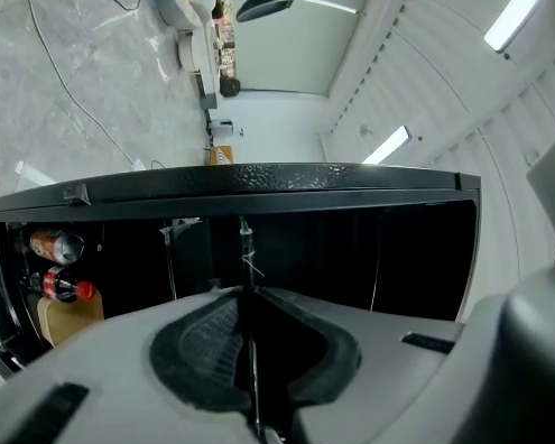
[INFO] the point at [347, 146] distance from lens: 128.6 inches
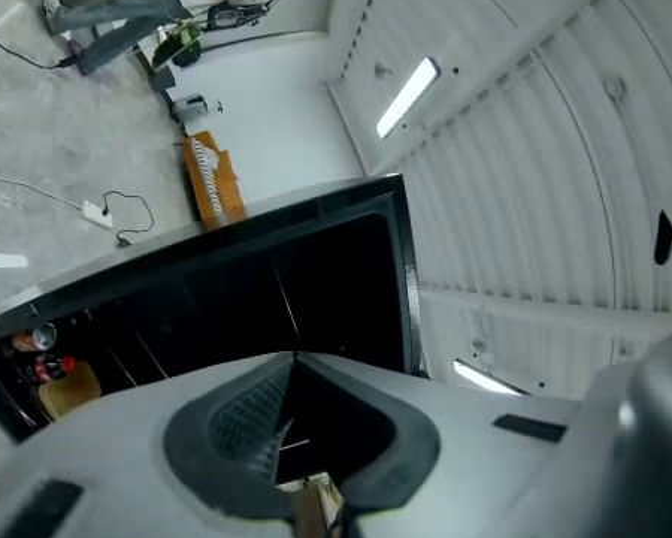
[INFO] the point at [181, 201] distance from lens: 83.0 inches
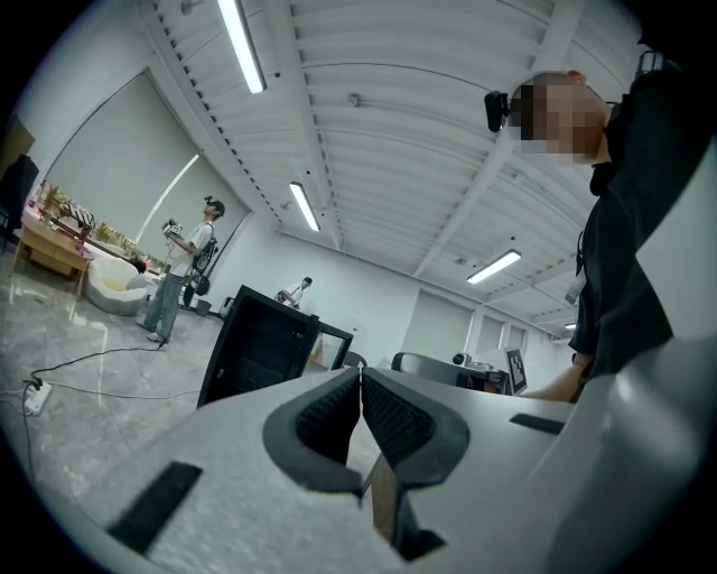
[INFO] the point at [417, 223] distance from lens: 96.2 inches
